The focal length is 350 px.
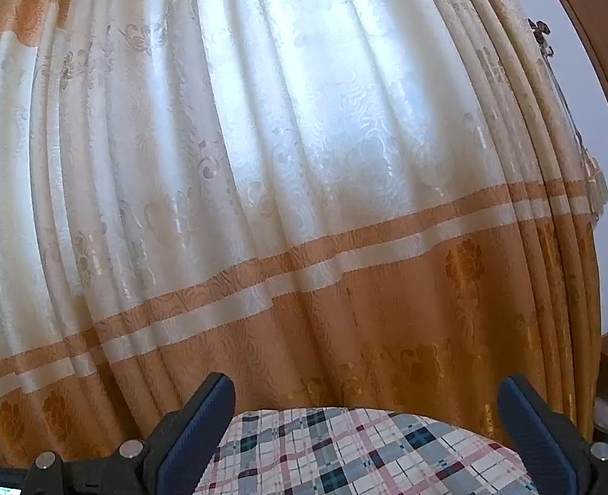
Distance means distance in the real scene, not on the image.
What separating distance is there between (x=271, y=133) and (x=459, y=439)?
0.448 meters

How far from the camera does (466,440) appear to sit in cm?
21.8

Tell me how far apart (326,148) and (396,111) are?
0.145m

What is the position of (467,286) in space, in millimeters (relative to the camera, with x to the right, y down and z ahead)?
(298, 68, 581)

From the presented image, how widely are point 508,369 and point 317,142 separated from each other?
536mm

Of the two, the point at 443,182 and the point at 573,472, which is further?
the point at 443,182

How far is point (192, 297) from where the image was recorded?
462mm

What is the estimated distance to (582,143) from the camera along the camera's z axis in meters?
0.661

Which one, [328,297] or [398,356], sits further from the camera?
[398,356]

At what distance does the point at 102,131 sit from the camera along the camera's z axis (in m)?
0.458

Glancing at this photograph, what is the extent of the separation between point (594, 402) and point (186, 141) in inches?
36.29

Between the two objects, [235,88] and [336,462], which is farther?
[235,88]

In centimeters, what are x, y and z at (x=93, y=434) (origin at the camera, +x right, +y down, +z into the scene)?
(-40.4, 31.8, 48.0)

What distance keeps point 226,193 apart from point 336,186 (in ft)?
0.642

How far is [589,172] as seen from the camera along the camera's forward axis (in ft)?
2.070

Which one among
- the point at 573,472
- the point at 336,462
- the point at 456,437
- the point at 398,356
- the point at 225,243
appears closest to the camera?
the point at 573,472

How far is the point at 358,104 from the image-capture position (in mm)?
536

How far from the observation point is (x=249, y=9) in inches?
19.63

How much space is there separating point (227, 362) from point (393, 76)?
55.0 centimetres

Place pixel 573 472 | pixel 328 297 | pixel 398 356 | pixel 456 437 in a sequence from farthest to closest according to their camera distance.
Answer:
pixel 398 356
pixel 328 297
pixel 456 437
pixel 573 472

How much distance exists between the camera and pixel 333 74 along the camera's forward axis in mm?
539

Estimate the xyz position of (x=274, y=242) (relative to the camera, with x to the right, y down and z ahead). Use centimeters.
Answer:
(-4.3, -0.8, 50.2)

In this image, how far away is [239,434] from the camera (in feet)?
1.181
